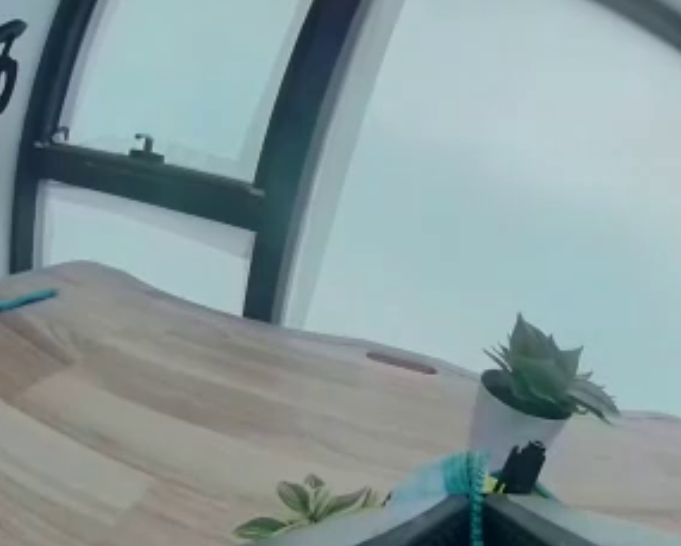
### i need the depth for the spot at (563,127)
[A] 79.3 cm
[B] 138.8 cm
A

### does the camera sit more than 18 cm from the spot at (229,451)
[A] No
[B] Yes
B

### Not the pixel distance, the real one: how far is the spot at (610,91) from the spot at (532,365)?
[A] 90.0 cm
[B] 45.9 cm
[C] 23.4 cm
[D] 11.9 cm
A

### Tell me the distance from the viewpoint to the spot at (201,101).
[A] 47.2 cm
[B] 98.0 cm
B

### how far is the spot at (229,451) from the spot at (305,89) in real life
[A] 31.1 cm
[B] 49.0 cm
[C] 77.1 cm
C

